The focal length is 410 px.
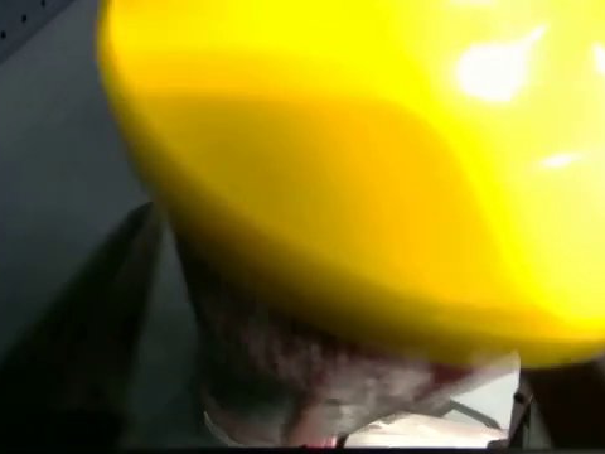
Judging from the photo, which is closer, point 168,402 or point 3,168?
point 168,402

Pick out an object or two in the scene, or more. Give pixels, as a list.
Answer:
- yellow lid [415,164]

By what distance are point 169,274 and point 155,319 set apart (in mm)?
28

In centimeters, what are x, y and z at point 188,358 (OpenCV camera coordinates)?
(-6.1, 7.0, 21.6)

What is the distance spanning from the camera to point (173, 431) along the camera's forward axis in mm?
196

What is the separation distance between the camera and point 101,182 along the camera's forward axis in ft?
0.88

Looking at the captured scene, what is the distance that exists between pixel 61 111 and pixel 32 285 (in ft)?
0.46

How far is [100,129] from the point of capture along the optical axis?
294 mm

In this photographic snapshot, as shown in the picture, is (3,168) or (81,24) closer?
(3,168)

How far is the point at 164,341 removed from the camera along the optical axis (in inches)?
8.63

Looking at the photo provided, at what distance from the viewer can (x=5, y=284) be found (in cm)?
22.1

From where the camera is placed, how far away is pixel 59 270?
230 millimetres

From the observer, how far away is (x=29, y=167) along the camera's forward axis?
265 mm

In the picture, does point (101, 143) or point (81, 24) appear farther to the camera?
point (81, 24)

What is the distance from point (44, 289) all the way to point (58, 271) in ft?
0.04

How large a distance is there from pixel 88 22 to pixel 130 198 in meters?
0.21

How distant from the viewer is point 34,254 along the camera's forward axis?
23.2 cm

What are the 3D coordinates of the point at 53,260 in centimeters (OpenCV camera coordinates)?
(-14.4, 2.0, 23.3)
